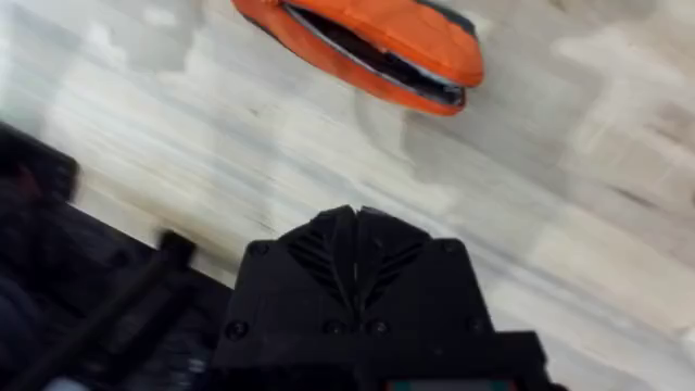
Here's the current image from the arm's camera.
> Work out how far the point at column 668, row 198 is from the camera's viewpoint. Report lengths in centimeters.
37.7 centimeters
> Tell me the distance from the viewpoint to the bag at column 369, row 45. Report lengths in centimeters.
28.9 centimeters
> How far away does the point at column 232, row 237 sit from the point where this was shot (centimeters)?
48.9 centimeters
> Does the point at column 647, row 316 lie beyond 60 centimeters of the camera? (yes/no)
no
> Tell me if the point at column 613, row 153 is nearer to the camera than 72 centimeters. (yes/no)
yes
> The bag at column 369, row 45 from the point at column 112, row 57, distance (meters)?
0.301 meters
